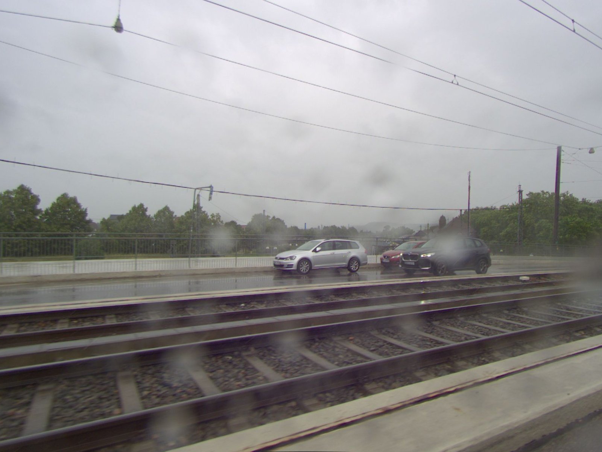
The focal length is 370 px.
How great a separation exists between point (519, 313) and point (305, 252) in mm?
9709

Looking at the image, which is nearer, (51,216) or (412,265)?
(412,265)

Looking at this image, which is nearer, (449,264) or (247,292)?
(247,292)

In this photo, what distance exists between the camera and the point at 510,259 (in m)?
26.5

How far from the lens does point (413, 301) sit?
7.03 metres

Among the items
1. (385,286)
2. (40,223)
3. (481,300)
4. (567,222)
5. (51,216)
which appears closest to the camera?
(481,300)

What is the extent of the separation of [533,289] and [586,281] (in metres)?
2.91

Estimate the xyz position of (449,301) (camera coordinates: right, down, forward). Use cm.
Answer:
(303, 149, 750)

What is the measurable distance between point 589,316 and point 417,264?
9.58 metres

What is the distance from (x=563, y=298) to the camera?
8.27 meters

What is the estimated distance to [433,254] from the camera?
50.0 ft

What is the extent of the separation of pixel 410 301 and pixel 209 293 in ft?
14.2

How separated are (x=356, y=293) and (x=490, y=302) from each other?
2.89m

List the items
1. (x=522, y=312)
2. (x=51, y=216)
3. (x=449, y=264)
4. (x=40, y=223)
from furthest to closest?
(x=51, y=216), (x=40, y=223), (x=449, y=264), (x=522, y=312)

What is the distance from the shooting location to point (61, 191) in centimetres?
7163

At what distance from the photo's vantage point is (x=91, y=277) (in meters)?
13.5

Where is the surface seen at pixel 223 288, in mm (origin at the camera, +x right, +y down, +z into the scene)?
(-1816, 1417, 8757)

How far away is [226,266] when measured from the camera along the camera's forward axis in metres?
16.0

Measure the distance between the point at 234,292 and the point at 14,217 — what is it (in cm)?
6867

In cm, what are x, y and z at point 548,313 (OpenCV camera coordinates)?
(462, 156, 682)

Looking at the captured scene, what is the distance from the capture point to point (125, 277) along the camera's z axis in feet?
45.6

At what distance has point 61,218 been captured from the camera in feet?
226

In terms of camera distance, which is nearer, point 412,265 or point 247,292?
point 247,292
